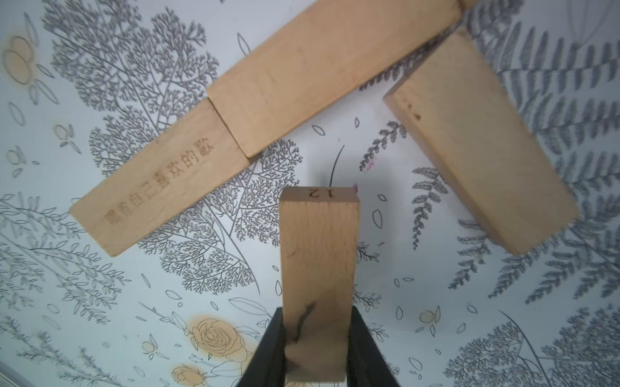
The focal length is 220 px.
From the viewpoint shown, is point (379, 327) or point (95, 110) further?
point (379, 327)

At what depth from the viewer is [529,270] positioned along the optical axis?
100 mm

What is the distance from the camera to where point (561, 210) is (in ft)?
0.250

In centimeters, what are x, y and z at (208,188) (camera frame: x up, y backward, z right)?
(0.2, -8.0, -3.9)

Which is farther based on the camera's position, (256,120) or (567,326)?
(567,326)

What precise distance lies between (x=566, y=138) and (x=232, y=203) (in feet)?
0.445

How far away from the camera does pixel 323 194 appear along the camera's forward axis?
70mm

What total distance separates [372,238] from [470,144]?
50 millimetres

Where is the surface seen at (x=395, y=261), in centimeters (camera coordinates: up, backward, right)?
(-2.9, -10.2, 3.9)

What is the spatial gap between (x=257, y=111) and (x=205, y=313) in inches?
4.16

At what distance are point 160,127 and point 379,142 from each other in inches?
3.50

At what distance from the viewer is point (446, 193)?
9.1cm

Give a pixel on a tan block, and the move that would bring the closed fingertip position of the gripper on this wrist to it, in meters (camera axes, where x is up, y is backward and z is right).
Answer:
(318,255), offset (0.032, 0.025, 0.001)

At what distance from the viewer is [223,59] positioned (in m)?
0.080

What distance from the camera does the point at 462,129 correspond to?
70 mm

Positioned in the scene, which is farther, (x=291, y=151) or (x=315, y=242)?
(x=291, y=151)

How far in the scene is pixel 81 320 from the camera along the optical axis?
0.408 feet

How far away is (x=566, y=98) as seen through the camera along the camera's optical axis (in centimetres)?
7.8
